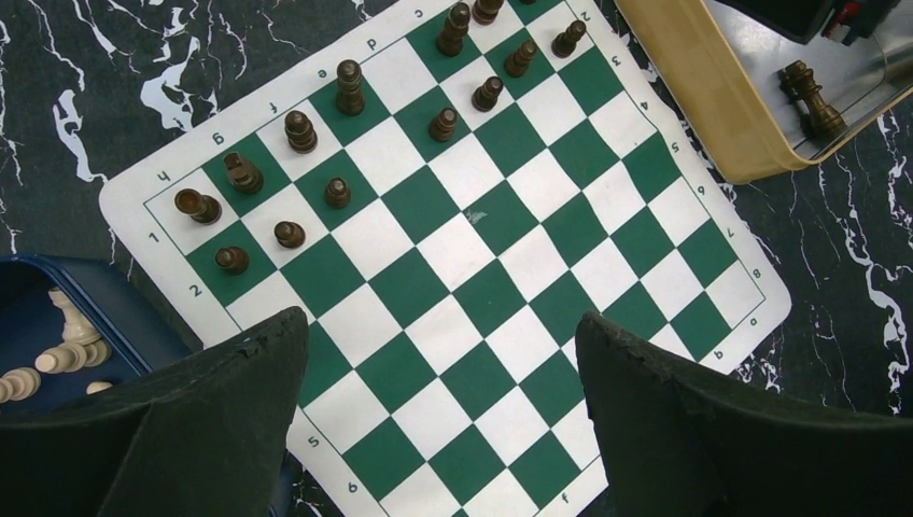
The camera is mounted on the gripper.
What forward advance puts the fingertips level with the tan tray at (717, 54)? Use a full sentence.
Only counting the approach direction, the tan tray at (717, 54) is forward of the fingertip plane by 19.8 centimeters.
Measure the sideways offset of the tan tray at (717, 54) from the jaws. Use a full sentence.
The off-center distance of the tan tray at (717, 54) from the gripper centerline is 16.8 centimeters right.
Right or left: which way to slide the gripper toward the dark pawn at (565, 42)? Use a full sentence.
To reach the dark pawn at (565, 42), the hand has to go right.
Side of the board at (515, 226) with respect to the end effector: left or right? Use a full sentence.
In the photo, the board at (515, 226) is found to the right of the gripper.
